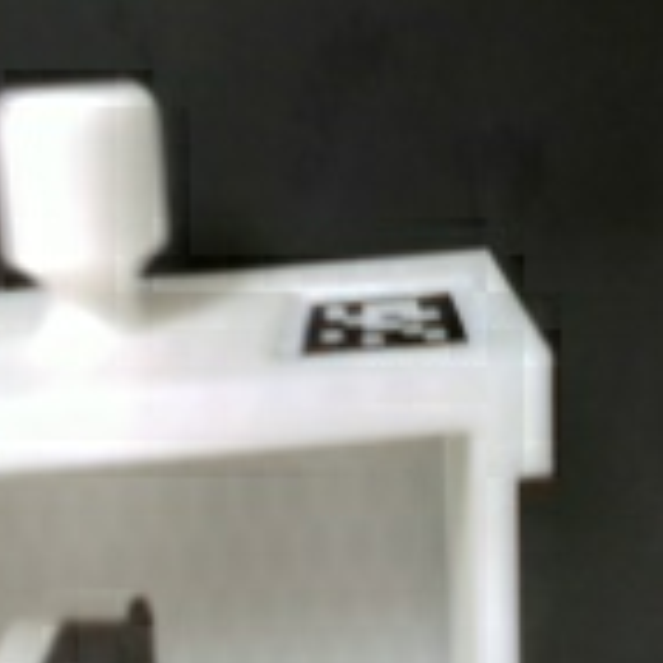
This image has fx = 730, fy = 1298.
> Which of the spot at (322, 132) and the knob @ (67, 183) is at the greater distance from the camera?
the spot at (322, 132)
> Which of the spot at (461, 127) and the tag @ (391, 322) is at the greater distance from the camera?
the spot at (461, 127)
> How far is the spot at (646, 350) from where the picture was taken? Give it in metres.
0.120 metres
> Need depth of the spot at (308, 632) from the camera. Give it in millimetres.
130 millimetres
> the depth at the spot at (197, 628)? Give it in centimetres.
13.1 centimetres
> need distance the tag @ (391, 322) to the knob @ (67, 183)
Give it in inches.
1.6 inches
